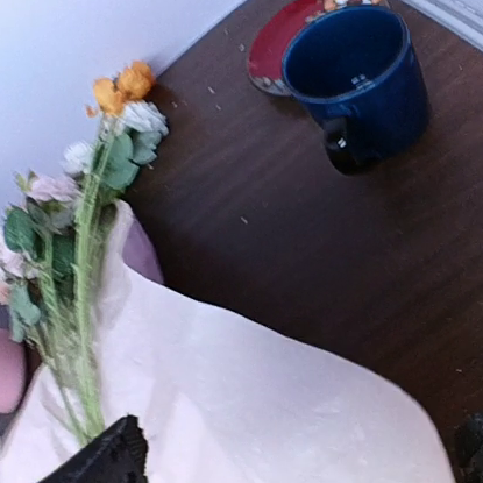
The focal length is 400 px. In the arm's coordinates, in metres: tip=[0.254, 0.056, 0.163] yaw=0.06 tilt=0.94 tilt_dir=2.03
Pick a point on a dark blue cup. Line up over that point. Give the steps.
Dark blue cup: at (361, 71)
Spot straight below the gripper: (420, 412)
Offset right in the image ≈ -0.005 m
Offset up in the image ≈ 0.243 m
Image right, in the arm's axes = (cos(yaw), sin(yaw)) = (cos(0.06), sin(0.06)) = (0.998, 0.060)
Image up, in the arm's axes = (-sin(yaw), cos(yaw)) = (-0.060, 0.998)
Move = offset right * image right + offset up * image up = -0.005 * (0.998, 0.060) + 0.243 * (-0.060, 0.998) = (-0.020, 0.242) m
Target = tip + move = (0.254, 0.056) + (-0.020, 0.242) = (0.234, 0.298) m
Length of the move = sqrt((-0.020)^2 + 0.242^2) = 0.243 m
Lined up before moving (within 0.02 m)? 0.243 >= 0.02, so no
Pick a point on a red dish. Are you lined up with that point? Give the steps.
Red dish: at (274, 42)
Spot straight below the gripper: (420, 412)
Offset right in the image ≈ -0.098 m
Offset up in the image ≈ 0.354 m
Image right, in the arm's axes = (cos(yaw), sin(yaw)) = (cos(0.06), sin(0.06)) = (0.998, 0.060)
Image up, in the arm's axes = (-sin(yaw), cos(yaw)) = (-0.060, 0.998)
Move = offset right * image right + offset up * image up = -0.098 * (0.998, 0.060) + 0.354 * (-0.060, 0.998) = (-0.119, 0.347) m
Target = tip + move = (0.254, 0.056) + (-0.119, 0.347) = (0.135, 0.403) m
Length of the move = sqrt((-0.119)^2 + 0.347^2) = 0.367 m
Lined up (within 0.02 m)? 0.367 >= 0.02, so no
